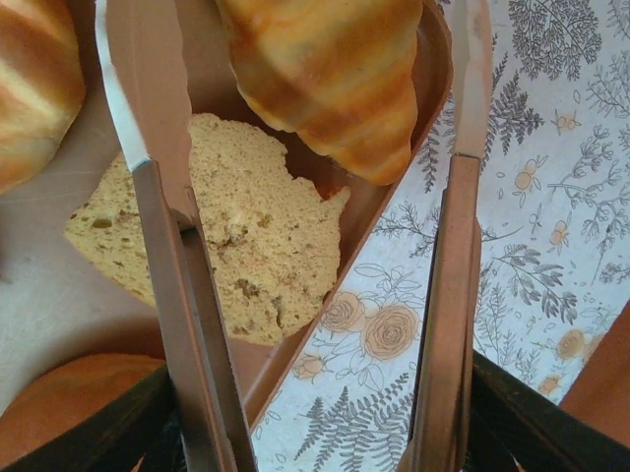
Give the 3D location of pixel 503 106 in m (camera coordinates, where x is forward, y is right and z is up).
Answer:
(0.224, 0.110, 0.078)

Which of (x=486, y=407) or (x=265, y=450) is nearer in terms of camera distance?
(x=486, y=407)

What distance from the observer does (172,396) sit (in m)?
0.072

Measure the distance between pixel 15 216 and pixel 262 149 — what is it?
106mm

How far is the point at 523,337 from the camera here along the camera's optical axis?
0.289 meters

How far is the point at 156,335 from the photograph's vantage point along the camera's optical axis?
191mm

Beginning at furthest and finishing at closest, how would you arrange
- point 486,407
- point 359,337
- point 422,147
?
point 359,337 → point 422,147 → point 486,407

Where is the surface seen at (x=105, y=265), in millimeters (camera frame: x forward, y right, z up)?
(151, -84, -10)

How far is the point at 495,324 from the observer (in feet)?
0.901

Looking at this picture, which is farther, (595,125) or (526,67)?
(595,125)

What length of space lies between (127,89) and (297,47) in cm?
7.2

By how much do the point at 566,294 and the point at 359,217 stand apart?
0.639ft

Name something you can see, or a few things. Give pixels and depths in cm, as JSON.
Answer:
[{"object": "croissant", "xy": [325, 79], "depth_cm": 13.9}, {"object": "pale slice", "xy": [246, 246], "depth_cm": 17.1}]

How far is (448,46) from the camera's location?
19.0 cm

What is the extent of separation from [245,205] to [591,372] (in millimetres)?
346

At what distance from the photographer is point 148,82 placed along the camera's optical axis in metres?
0.085

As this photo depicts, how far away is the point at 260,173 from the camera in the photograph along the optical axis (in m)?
0.161

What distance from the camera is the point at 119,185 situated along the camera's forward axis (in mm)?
145
